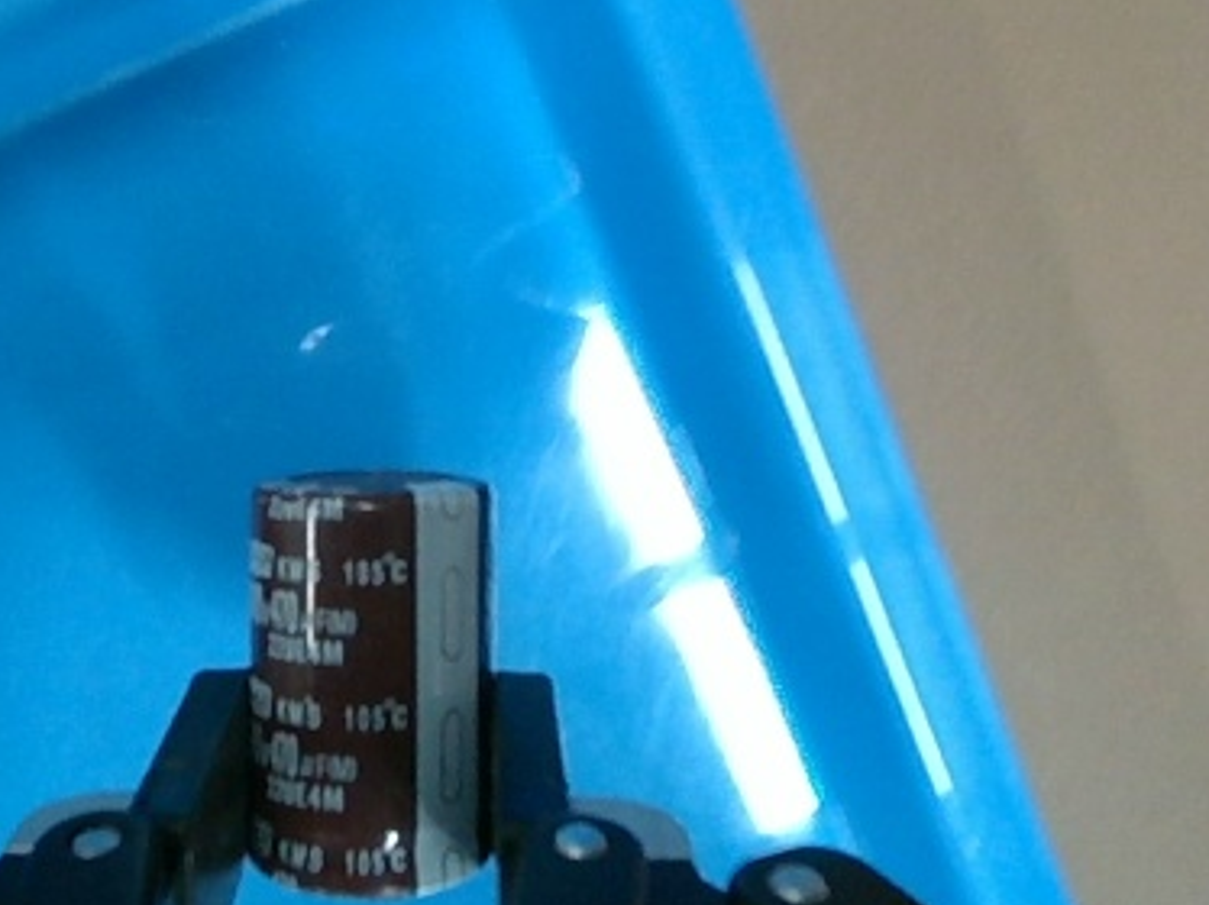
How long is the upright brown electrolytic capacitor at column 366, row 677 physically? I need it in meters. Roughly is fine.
About 0.05 m
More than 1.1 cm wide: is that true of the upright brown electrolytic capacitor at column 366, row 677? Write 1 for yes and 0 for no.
1
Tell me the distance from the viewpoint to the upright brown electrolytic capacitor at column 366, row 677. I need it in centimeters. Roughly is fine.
About 14 cm
